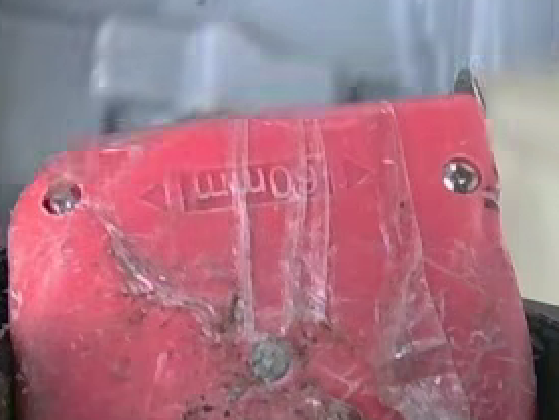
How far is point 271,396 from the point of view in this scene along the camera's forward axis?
0.08m

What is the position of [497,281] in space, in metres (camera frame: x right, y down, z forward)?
(0.024, 0.008, 0.090)

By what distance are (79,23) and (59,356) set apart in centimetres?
10.4

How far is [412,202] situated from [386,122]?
10 millimetres

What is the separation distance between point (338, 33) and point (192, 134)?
0.317 feet

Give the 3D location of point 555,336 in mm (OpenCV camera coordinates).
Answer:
(30, 14, 90)

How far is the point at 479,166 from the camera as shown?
0.10 m

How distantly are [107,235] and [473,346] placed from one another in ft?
0.14

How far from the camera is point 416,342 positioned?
8.5cm

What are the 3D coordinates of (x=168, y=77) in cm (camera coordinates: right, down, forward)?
(-2.4, -2.7, 16.7)

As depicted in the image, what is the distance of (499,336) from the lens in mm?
87

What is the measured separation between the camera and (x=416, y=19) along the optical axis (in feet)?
0.60

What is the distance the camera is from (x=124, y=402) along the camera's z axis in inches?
3.22

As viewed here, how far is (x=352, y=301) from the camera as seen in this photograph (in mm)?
86

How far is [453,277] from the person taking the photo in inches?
3.49

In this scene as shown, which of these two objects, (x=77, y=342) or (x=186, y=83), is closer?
(x=77, y=342)

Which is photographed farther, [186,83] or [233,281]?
[186,83]

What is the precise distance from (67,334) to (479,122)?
54 millimetres

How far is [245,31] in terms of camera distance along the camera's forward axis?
17.5 centimetres
